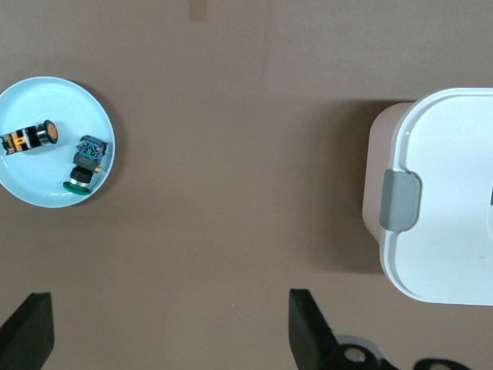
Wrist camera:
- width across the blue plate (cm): 18.7
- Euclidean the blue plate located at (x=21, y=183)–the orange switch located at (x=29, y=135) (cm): 8.6
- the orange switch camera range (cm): 53.4
